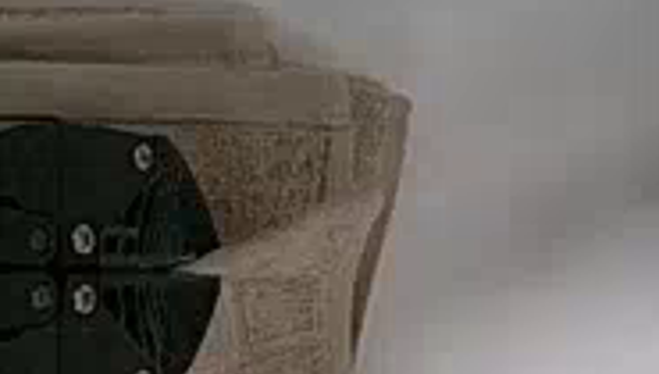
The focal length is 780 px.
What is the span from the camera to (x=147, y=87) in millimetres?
246

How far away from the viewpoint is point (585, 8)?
299mm

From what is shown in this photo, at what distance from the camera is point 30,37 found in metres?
0.244

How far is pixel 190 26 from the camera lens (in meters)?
0.252

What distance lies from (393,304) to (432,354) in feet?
0.096

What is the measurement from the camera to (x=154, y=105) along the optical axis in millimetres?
246

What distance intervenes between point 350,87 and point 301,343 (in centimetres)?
8.9

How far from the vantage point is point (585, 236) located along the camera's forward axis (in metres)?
0.320

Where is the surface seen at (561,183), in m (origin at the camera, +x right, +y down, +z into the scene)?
(0.096, -0.002, 0.312)

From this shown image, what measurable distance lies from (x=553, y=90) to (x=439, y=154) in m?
0.054

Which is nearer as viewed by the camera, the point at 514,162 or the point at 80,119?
the point at 80,119

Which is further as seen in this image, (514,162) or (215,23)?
(514,162)

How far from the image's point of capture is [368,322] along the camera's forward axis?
12.07 inches

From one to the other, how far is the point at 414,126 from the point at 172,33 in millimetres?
92

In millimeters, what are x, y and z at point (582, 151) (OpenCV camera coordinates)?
(105, -15, 311)

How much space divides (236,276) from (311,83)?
2.57 inches

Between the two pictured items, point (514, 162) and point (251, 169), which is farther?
point (514, 162)

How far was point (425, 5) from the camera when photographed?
28.6 cm

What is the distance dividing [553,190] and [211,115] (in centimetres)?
14.3

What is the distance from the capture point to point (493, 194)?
1.005ft

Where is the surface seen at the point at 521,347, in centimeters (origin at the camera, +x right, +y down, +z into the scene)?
(8.3, 6.9, 32.3)
